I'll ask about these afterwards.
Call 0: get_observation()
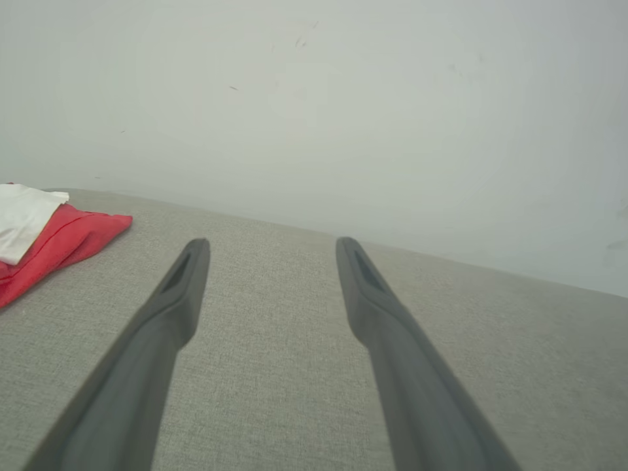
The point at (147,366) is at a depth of 0.062 meters.
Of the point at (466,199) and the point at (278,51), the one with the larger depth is the point at (466,199).
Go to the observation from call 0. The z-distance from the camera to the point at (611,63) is 0.551 meters.
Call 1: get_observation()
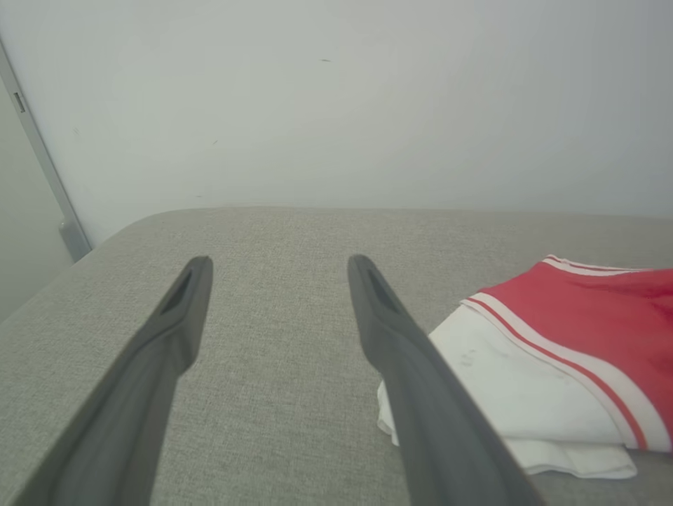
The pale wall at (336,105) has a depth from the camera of 0.555 meters.
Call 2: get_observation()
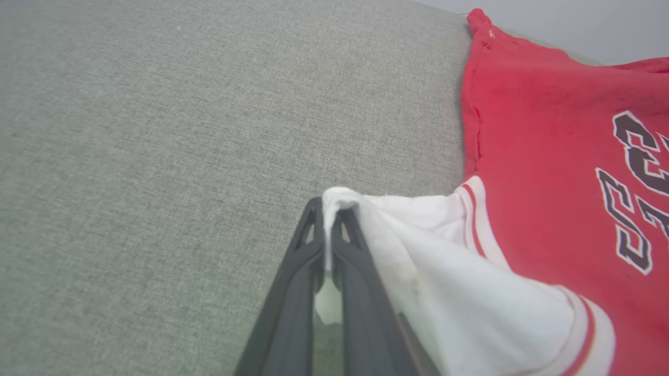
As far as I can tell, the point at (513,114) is 0.207 meters from the camera.
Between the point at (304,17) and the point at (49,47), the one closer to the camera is the point at (49,47).
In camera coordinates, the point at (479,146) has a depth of 0.180 meters.
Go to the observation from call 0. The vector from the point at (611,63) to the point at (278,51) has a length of 0.570 meters.
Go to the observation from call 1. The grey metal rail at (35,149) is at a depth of 0.629 meters.
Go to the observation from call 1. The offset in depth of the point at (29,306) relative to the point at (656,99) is -0.199 meters.
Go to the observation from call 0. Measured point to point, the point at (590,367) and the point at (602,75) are 0.510 meters apart.
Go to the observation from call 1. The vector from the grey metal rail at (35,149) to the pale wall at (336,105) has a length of 0.637 meters.
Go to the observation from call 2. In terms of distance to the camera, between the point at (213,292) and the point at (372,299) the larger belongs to the point at (213,292).
